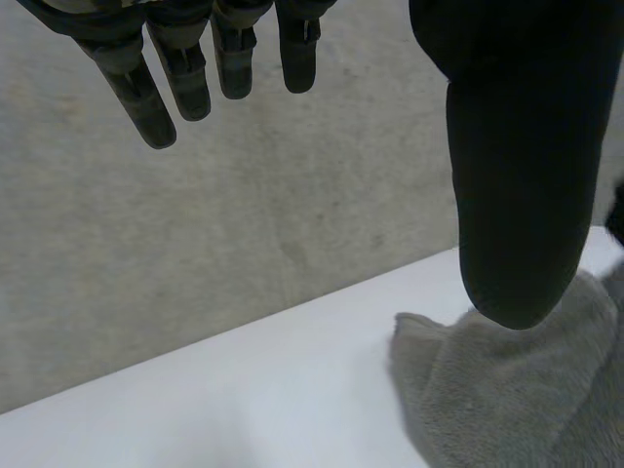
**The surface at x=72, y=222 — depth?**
57.1 cm

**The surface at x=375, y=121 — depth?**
74.3 cm

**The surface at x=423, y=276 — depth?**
75.6 cm

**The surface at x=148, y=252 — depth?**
61.9 cm

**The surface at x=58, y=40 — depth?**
53.2 cm

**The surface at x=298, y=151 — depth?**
69.2 cm

